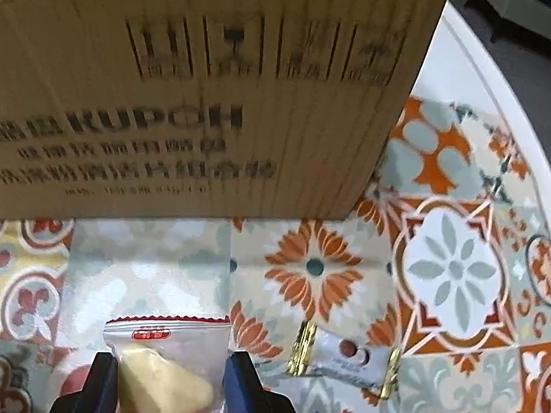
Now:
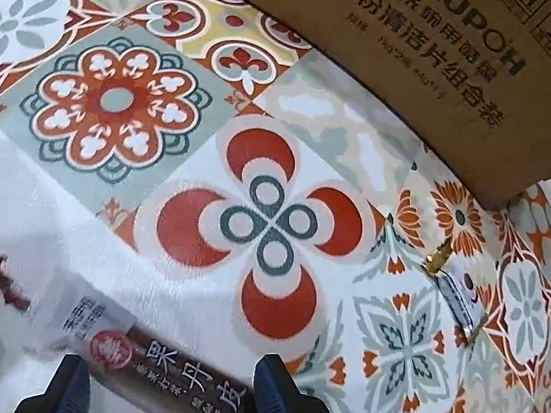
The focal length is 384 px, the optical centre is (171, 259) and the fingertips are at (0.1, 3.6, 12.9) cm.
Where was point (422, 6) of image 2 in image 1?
[97, 146]
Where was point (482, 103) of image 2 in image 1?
[241, 169]
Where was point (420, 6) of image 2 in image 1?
[96, 147]
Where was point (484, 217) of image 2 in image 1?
[347, 231]
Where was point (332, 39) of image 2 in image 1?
[79, 207]
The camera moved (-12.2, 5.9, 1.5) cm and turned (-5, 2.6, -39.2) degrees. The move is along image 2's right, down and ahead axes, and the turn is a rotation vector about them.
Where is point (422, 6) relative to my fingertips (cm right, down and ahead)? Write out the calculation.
Match in image 1: (97, 146)
Lens distortion: too large to triangulate
Depth ≈ 13.0 cm
Right of the camera ≈ 12.7 cm
Down from the camera ≈ -12.8 cm
From the fingertips = (right, down, depth) − fingertips = (12.7, -12.8, 13.0) − (0.1, 3.6, 12.9) = (12.6, -16.4, 0.1) cm
Between the fingers? no
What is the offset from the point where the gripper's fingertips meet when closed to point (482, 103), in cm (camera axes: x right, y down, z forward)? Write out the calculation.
Match in image 1: (241, 169)
Lens distortion: too large to triangulate
Depth ≈ 14.3 cm
Right of the camera ≈ 16.8 cm
Down from the camera ≈ -8.5 cm
From the fingertips = (right, down, depth) − fingertips = (16.8, -8.5, 14.3) − (0.1, 3.6, 12.9) = (16.7, -12.1, 1.4) cm
Between the fingers? no
